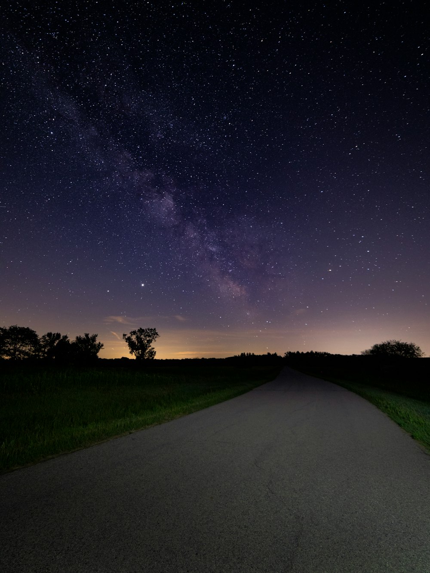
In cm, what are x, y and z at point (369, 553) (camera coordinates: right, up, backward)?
(146, -252, -262)

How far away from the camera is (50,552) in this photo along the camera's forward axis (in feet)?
8.27

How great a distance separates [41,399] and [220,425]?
8228mm

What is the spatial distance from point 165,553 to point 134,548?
0.31 meters

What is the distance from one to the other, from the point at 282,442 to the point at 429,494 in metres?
2.85

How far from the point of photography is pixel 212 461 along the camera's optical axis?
494cm

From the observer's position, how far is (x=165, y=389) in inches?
645

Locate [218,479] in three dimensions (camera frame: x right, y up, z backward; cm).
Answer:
(5, -292, -418)

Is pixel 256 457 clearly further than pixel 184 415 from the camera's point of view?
No

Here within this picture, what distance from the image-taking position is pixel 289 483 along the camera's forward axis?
4086 mm

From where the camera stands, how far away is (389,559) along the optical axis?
2518mm

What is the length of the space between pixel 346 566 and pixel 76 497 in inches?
125

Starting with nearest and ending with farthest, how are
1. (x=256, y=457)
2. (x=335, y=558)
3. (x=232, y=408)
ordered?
(x=335, y=558) → (x=256, y=457) → (x=232, y=408)

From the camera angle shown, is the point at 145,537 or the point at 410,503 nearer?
the point at 145,537

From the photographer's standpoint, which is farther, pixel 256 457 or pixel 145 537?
pixel 256 457

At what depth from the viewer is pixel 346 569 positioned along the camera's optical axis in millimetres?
2389

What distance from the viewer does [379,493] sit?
12.5ft

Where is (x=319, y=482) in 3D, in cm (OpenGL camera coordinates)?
(157, -294, -416)

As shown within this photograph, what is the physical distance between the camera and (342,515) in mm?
3234

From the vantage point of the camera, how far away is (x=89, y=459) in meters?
5.03

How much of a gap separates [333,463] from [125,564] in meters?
3.94

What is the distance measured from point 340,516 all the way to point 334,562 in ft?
2.87

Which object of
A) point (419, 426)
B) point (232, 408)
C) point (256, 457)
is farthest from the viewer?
point (232, 408)
